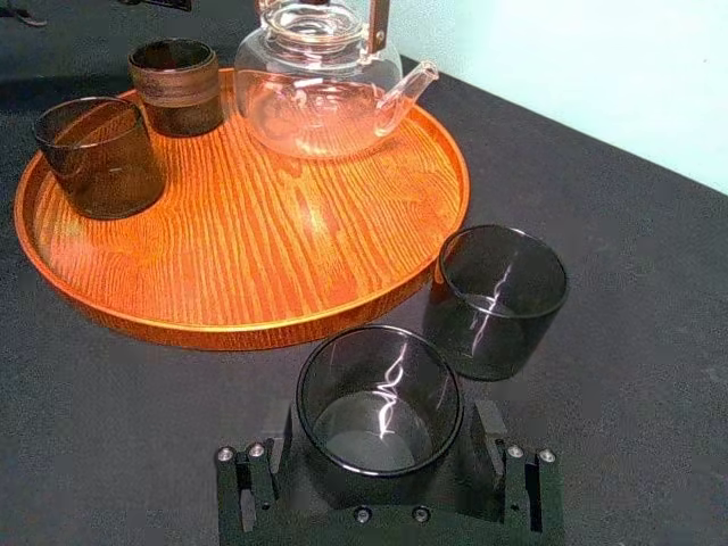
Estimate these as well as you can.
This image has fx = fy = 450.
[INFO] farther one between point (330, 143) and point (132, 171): point (330, 143)
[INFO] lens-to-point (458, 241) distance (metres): 0.24
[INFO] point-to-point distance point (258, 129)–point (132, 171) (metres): 0.10
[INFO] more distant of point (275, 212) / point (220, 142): point (220, 142)
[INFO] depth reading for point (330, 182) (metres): 0.35
